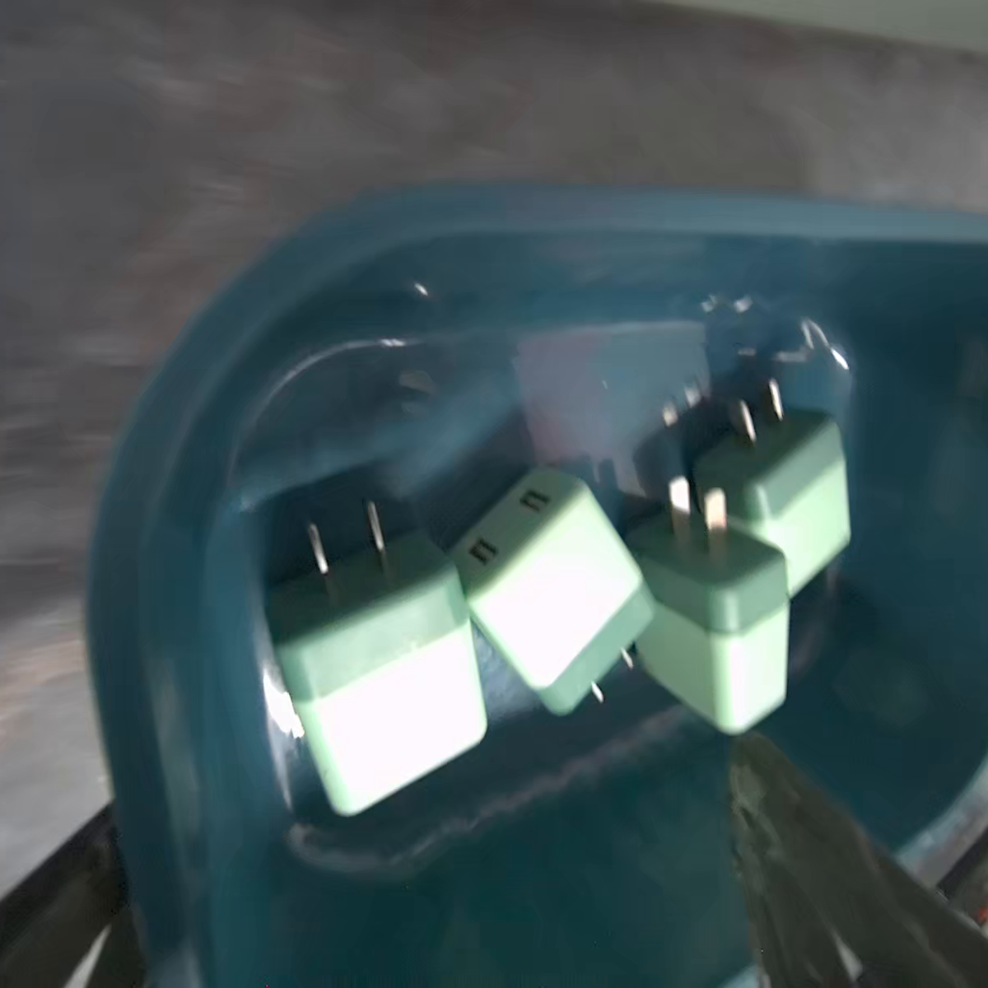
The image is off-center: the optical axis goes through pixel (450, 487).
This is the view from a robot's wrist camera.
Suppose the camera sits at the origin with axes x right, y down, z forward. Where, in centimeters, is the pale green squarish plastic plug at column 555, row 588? [2.4, 2.5, 13.9]
